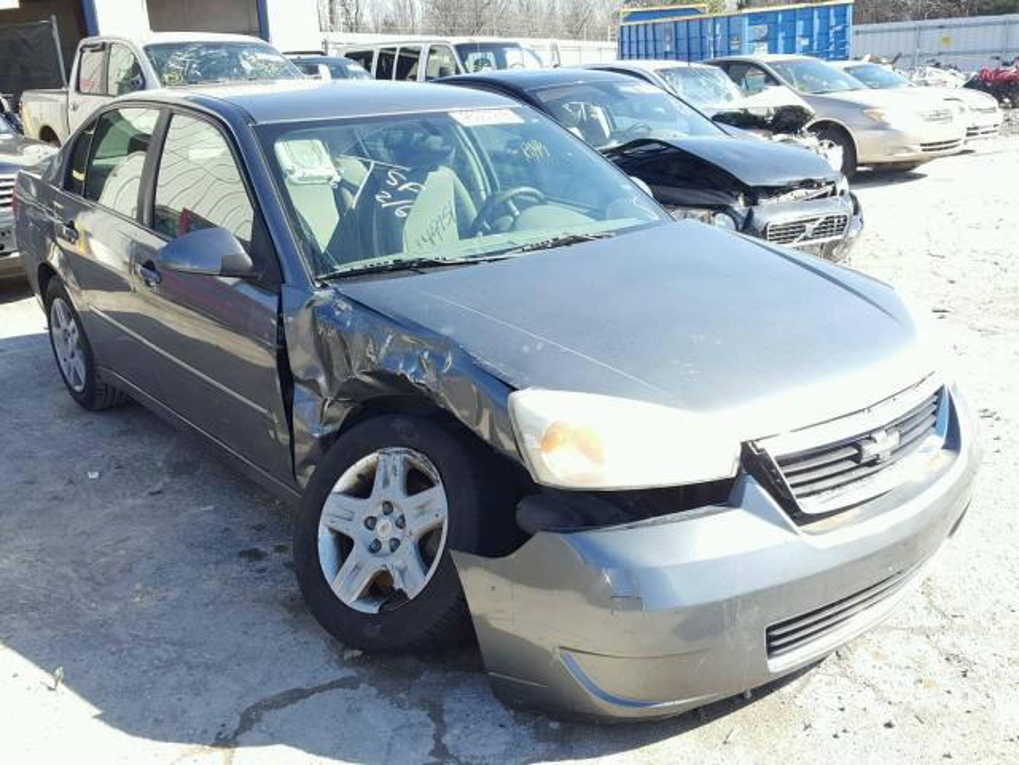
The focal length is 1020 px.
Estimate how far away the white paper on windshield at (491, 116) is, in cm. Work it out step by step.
Endpoints: (454, 119), (519, 115)
Real size ≈ 26.6 cm
Size in the image = √((519 - 454)² + (119 - 115)²) = 65 px
Distance = focal length × real size / size in the image = 1020 × 26.6 / 65 = 417.4 cm
